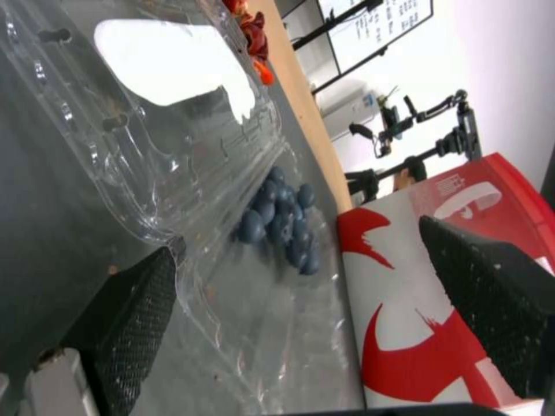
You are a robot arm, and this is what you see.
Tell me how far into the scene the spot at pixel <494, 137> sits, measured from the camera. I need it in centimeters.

323.6 cm

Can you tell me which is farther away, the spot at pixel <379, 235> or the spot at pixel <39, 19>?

the spot at pixel <379, 235>

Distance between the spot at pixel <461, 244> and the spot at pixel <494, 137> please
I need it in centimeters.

404.6 cm

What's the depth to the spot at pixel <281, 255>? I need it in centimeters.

27.3 cm

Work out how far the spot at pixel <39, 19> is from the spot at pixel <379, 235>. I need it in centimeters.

47.8 cm

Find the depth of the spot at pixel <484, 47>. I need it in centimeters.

266.8 cm

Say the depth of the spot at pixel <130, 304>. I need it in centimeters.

7.8 cm

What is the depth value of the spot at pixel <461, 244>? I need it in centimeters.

9.7 cm

